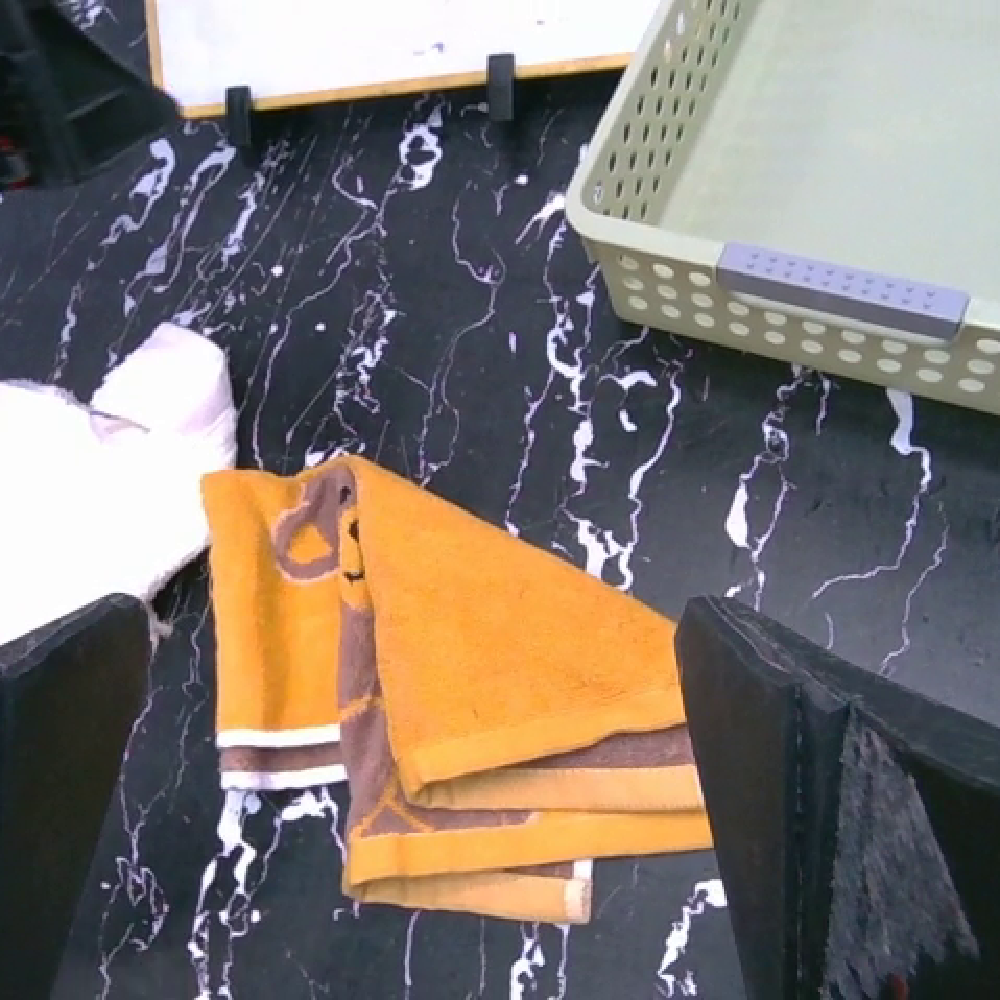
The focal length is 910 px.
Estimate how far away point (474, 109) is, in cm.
48.4
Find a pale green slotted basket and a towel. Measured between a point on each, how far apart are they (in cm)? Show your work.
Pale green slotted basket: pixel (917, 191), depth: about 38.9 cm
Towel: pixel (449, 675), depth: about 33.2 cm
Offset in the image plane: about 28.3 cm
Depth offset = 38.9 - 33.2 = 5.7 cm
Distance = sqrt(offset in the image plane^2 + depth offset^2) = sqrt(28.3^2 + 5.7^2) = 28.9 cm
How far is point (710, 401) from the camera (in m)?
0.384
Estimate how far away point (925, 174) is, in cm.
39.1
